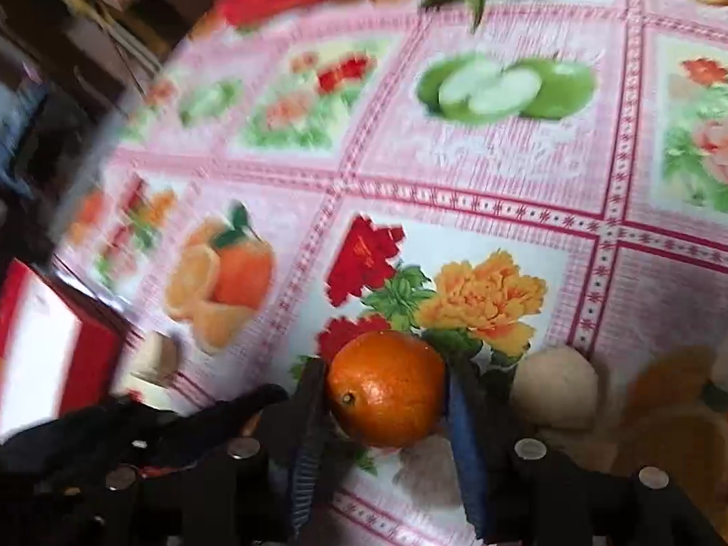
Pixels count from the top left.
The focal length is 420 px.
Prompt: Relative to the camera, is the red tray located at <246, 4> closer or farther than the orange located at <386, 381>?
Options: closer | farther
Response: farther

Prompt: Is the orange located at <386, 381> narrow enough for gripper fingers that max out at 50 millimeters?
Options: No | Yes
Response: Yes

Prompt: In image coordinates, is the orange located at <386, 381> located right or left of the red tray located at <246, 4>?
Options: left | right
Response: right

